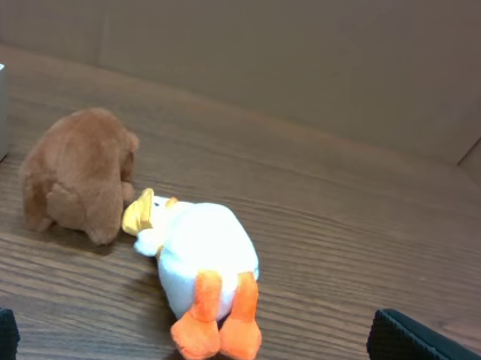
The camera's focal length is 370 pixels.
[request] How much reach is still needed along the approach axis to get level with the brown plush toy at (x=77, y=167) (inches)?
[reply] Roughly 7.5 in
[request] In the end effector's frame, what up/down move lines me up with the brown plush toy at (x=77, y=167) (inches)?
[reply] Down 1.0 in
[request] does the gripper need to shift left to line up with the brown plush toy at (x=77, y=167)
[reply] Yes
